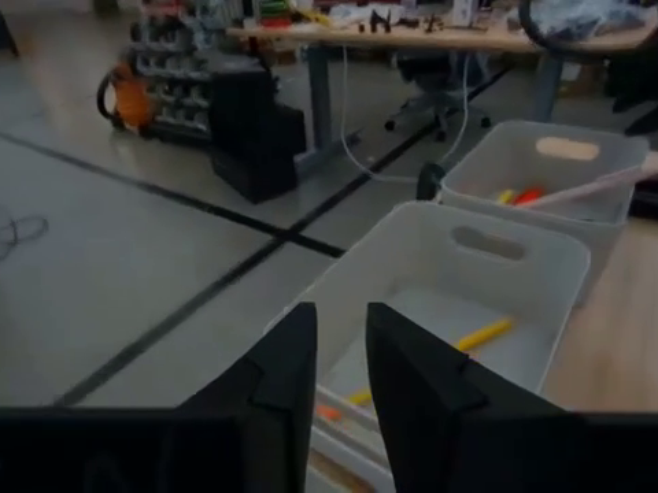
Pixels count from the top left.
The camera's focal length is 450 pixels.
To avoid the yellow stick at pixel <483, 333>, the gripper should sidestep left.
Compared with the jaws, the bin at pixel <443, 293> is further to the right in the image.
best vertical move in the frame to get closer to the yellow stick at pixel <483, 333>: down
